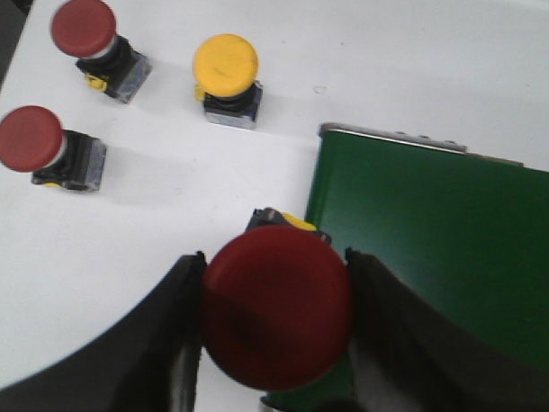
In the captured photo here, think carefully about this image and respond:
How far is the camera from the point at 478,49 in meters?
0.328

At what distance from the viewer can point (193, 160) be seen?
1.042 feet

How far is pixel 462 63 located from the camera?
1.072 feet

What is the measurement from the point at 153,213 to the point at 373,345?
0.239 metres

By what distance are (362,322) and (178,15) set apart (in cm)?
30.1

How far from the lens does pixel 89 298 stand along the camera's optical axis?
305 mm

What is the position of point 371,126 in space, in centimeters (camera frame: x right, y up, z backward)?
(7.1, 5.8, -32.0)

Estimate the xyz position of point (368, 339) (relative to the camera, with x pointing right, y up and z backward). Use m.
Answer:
(0.022, -0.031, -0.104)

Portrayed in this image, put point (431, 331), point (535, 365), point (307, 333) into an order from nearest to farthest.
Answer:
1. point (431, 331)
2. point (307, 333)
3. point (535, 365)

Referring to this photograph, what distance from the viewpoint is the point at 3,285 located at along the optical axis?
12.09 inches

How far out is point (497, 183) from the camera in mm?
245

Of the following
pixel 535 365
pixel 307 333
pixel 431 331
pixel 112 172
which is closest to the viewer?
pixel 431 331

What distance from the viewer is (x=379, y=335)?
0.316 feet

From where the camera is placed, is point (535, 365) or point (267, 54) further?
point (267, 54)

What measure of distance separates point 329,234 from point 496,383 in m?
0.179

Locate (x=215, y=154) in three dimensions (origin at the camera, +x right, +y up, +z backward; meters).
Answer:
(-0.043, 0.038, -0.318)

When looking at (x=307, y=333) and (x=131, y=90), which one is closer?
(x=307, y=333)

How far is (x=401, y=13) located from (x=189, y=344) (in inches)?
12.31

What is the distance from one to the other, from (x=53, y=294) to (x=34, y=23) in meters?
0.205

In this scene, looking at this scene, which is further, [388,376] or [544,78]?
[544,78]

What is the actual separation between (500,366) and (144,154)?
0.287m

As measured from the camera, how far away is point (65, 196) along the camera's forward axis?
1.035 feet

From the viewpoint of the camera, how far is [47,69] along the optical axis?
0.329 metres
